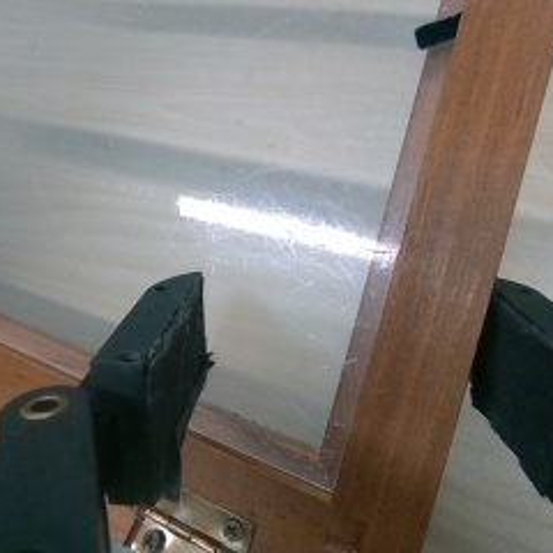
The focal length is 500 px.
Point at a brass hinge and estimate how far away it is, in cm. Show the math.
Position in the image: (187, 526)
Endpoints: (137, 521), (247, 521)
Span in pixels = 247 − 137 = 110 px
Physical span ≈ 1.9 cm
Distance = focal length × physical span ÷ span in pixels = 500 × 1.9 ÷ 110 = 8.6 cm
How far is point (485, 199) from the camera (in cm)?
8.4
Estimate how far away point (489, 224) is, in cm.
8.3
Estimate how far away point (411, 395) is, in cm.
8.5
